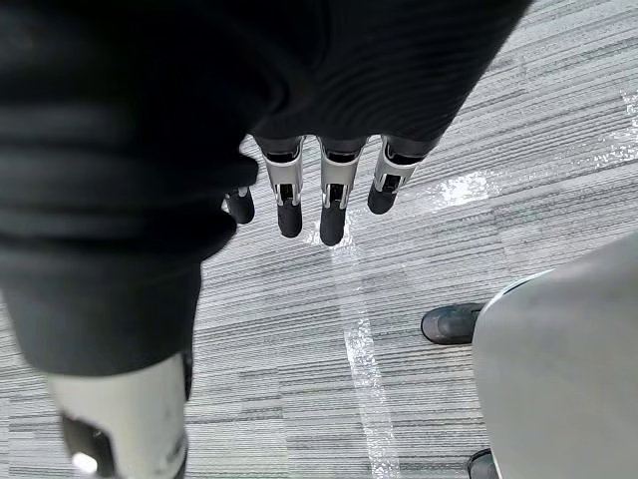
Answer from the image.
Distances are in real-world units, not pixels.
| the point at (335,125) to the point at (117,414) straight line | 2.7 in |
| Distance (the point at (596,195), the point at (304,133)) | 23.4 in |
| the point at (68,434) depth (from camera) | 2.1 in |
| the point at (68,434) to the point at (583,68) straight line | 29.4 in |
| excess range of the point at (596,195) relative to the point at (117,414) | 16.0 in |
| front-most of the point at (335,125), the point at (601,17) | the point at (335,125) |
